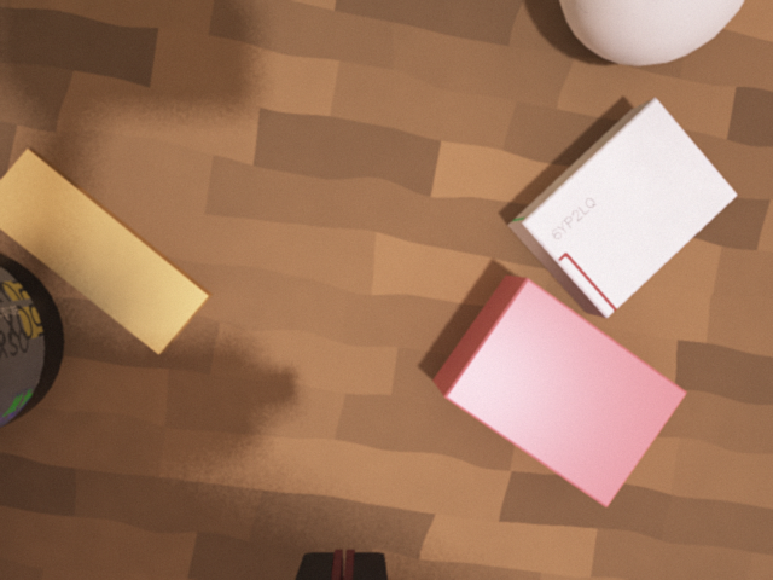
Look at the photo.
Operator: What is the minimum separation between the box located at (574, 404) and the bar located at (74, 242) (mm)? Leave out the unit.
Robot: 89
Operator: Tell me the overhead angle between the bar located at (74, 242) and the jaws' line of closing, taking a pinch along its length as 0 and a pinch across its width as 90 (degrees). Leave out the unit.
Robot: 41
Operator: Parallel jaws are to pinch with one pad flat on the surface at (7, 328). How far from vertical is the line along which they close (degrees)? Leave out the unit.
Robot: 90
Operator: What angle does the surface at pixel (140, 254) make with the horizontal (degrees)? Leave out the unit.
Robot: 0
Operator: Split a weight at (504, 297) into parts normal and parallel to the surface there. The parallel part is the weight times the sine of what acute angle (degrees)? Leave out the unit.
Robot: 90
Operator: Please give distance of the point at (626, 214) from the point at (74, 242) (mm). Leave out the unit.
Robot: 196
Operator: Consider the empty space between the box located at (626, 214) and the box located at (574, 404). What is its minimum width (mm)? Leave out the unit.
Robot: 6
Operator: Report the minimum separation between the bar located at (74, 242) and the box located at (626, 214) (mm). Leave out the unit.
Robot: 114
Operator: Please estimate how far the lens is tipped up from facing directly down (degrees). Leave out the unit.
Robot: 5
